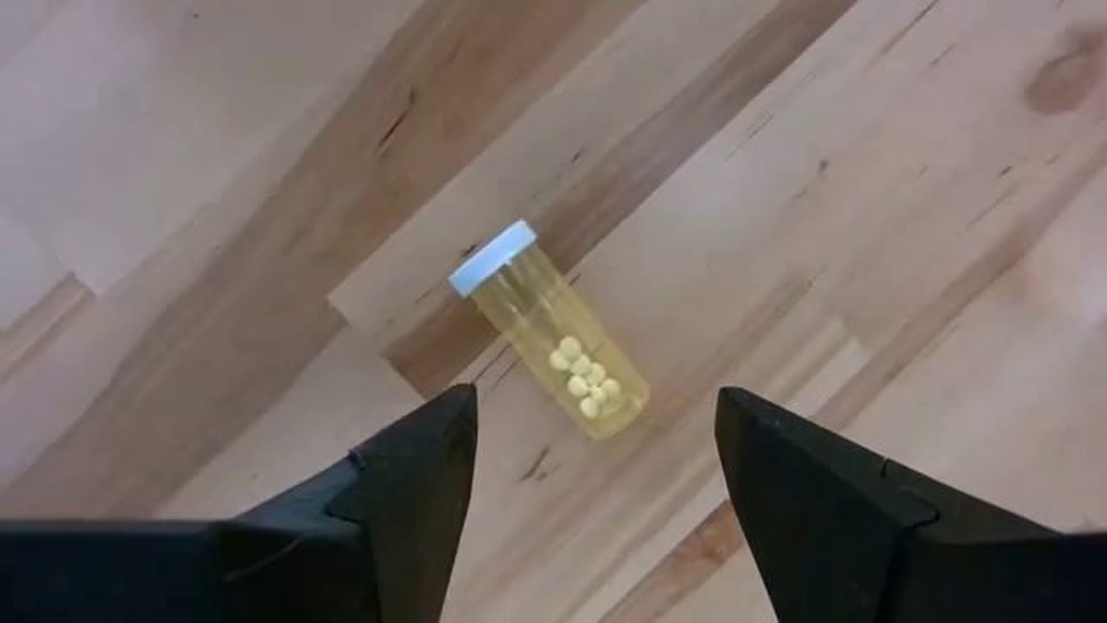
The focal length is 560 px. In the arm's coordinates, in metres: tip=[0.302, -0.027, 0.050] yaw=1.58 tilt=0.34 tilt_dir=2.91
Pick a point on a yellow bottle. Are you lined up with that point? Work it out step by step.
Yellow bottle: pixel (550, 353)
Where the gripper would land: (575, 375)
Error right in the image ≈ -0.008 m
Error up in the image ≈ 0.006 m
Image right, in the arm's axes = (cos(yaw), sin(yaw)) = (cos(1.58), sin(1.58)) = (-0.009, 1.000)
Image up, in the arm's axes = (-sin(yaw), cos(yaw)) = (-1.000, -0.009)
Move = error right · image right + error up · image up = -0.008 · (-0.009, 1.000) + 0.006 · (-1.000, -0.009) = (-0.006, -0.008) m
Goal = tip + move = (0.302, -0.027) + (-0.006, -0.008) = (0.296, -0.035) m
Length of the move = √((-0.006)² + (-0.008)²) = 0.010 m
Lined up (within 0.02 m)? 0.010 < 0.02, so yes
